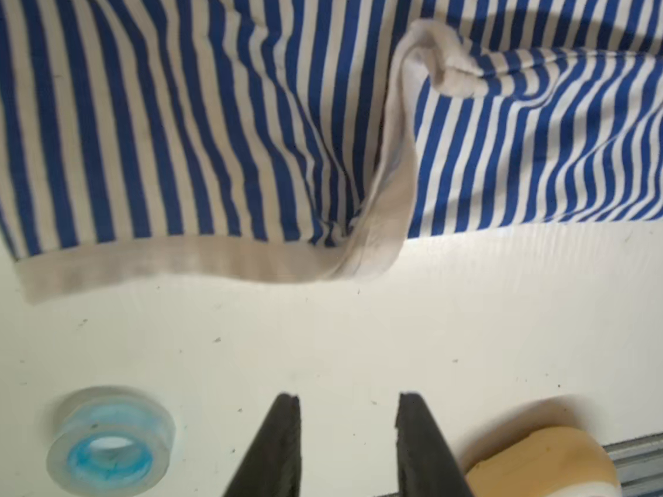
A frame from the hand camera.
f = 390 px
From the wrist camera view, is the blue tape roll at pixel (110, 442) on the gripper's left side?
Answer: yes
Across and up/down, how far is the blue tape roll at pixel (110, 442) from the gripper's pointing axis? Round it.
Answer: The gripper should go 11 centimeters to the left and 9 centimeters down.
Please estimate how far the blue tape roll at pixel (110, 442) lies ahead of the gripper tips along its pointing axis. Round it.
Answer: 6 centimeters in the pointing direction.
